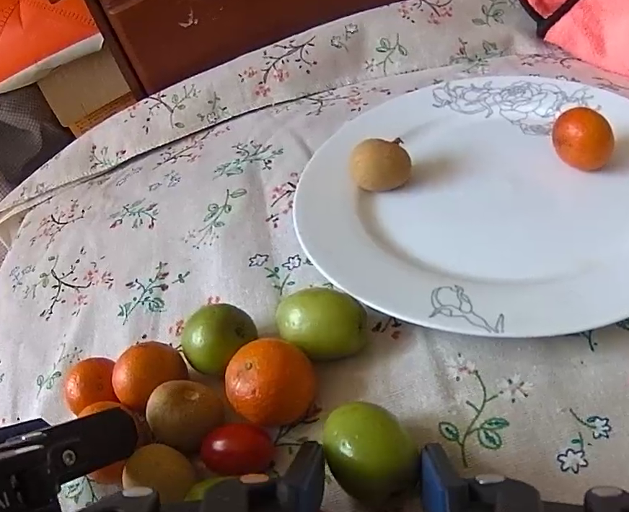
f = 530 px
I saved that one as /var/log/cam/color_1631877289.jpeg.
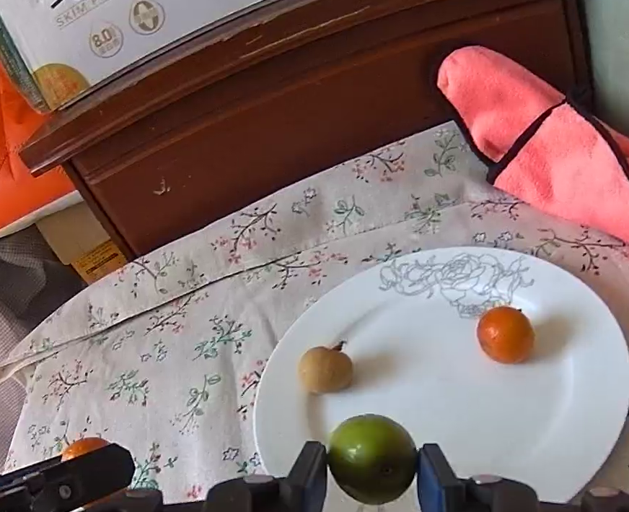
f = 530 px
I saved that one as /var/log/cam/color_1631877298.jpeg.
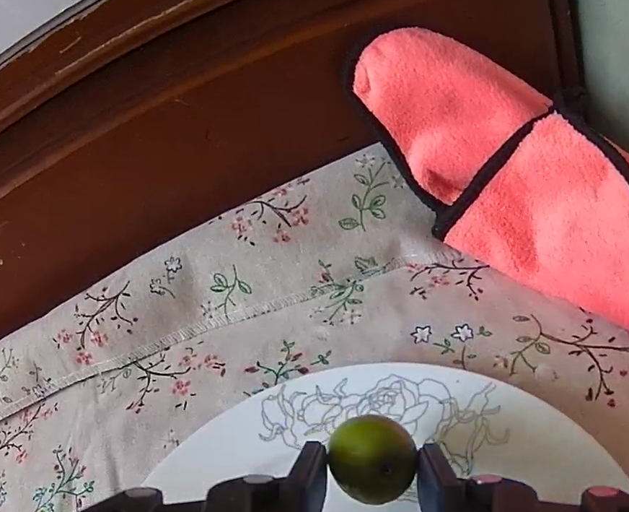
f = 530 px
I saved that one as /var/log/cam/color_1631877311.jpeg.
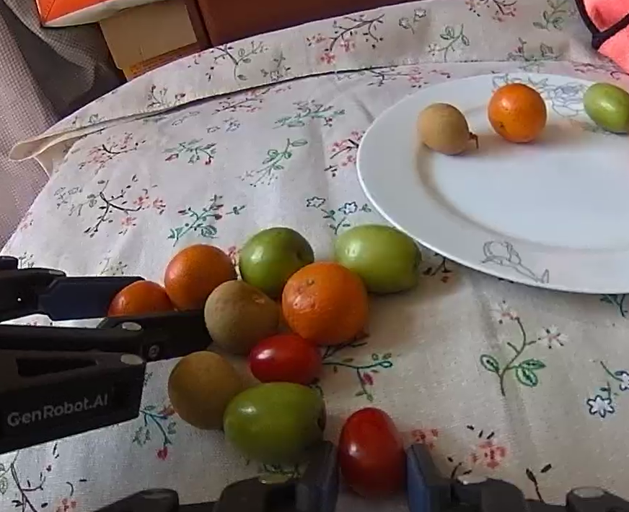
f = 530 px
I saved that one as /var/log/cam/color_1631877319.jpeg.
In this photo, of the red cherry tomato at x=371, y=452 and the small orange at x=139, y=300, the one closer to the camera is the red cherry tomato.
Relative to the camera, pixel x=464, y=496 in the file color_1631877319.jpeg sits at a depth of 4 inches.
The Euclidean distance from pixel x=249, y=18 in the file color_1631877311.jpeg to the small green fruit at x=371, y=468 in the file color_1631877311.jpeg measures 9 inches.
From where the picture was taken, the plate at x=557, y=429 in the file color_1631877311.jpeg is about 6 inches away.
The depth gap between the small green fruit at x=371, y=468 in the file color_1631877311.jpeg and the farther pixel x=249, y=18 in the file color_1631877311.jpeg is 5 inches.
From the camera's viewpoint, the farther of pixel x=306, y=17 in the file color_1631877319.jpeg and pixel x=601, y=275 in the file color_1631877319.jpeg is pixel x=306, y=17 in the file color_1631877319.jpeg.
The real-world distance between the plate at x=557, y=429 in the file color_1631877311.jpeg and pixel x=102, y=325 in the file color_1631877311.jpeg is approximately 10 inches.
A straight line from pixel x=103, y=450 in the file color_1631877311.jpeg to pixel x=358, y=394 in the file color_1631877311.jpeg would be 5 inches long.
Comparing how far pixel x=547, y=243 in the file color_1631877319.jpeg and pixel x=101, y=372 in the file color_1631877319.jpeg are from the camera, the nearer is pixel x=101, y=372 in the file color_1631877319.jpeg.
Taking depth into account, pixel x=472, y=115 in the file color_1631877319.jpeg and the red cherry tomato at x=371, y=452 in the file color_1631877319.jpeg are 9 inches apart.
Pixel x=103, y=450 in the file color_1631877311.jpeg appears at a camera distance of 10 inches.
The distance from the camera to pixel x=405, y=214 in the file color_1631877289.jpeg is 10 inches.
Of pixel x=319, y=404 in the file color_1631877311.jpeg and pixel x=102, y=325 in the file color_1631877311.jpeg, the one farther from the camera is pixel x=102, y=325 in the file color_1631877311.jpeg.
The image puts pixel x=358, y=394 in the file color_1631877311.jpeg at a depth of 8 inches.
